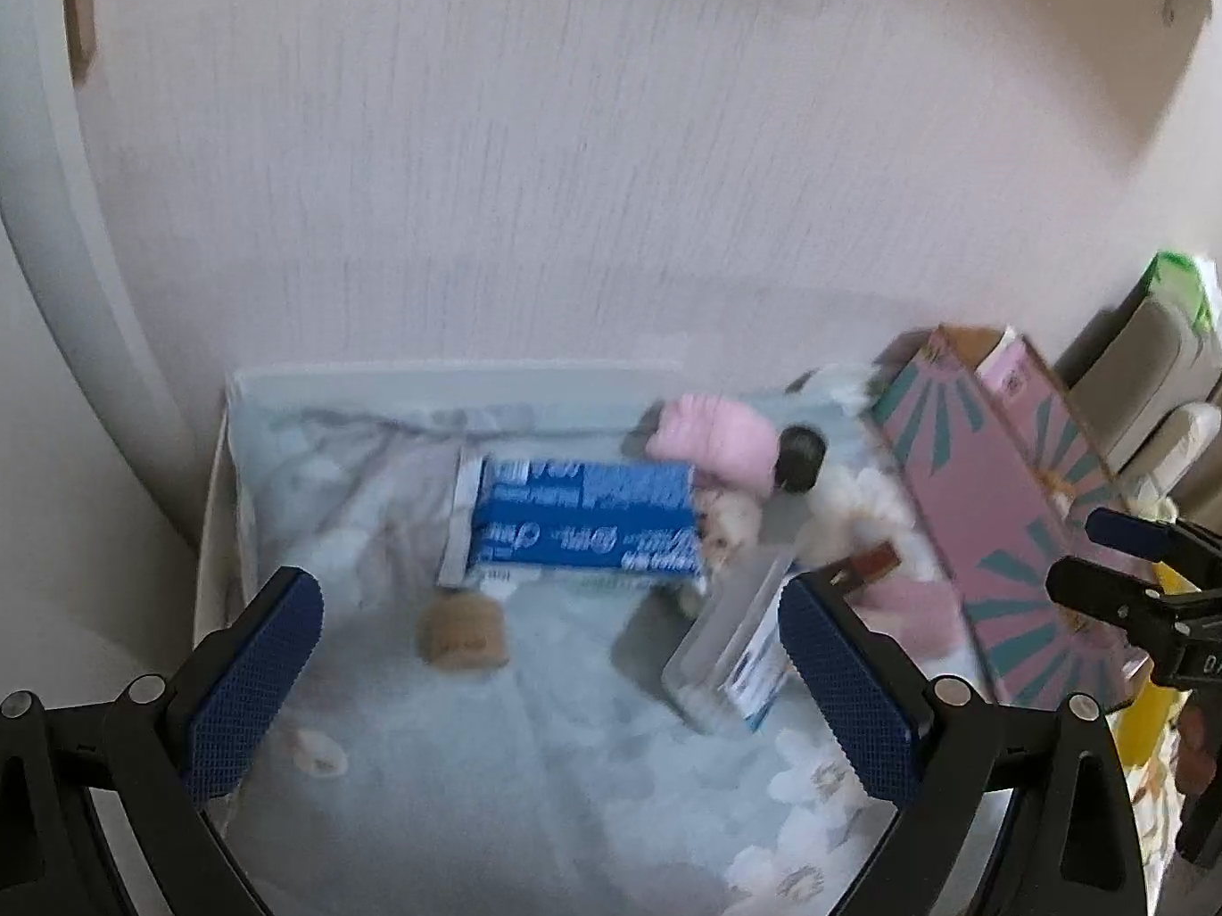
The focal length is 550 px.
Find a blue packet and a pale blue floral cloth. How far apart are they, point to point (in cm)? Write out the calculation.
Blue packet: pixel (585, 529), depth ≈ 27.6 cm
Pale blue floral cloth: pixel (465, 810), depth ≈ 20.9 cm
Difference across the image ≈ 13.8 cm
Depth difference = 27.6 - 20.9 = 6.7 cm
Distance = √(difference across the image² + depth difference²) = √(13.8² + 6.7²) = 15.3 cm
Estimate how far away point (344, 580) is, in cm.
26.3
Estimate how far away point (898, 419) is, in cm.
38.3
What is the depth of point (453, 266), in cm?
24.6
